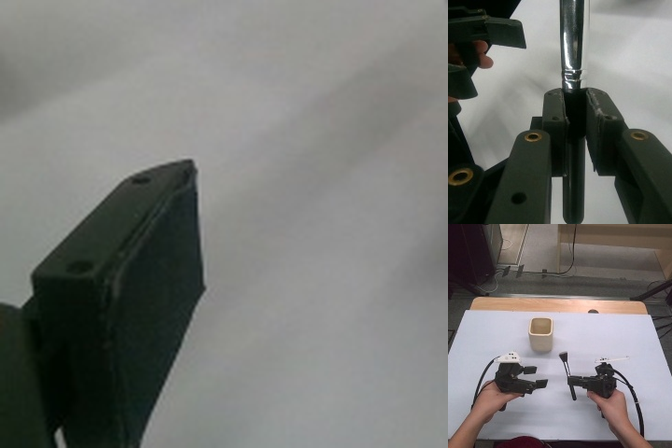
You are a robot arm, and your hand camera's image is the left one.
Looking at the point at x=229, y=221 and the point at x=144, y=361, the camera sits closer to the point at x=144, y=361.
From where the picture was taken, the point at x=122, y=130 is about twenty-one centimetres away.
From where the picture was taken, the point at x=276, y=413 is about seventeen centimetres away.
The range from the camera to the point at x=47, y=235 is nineteen centimetres.
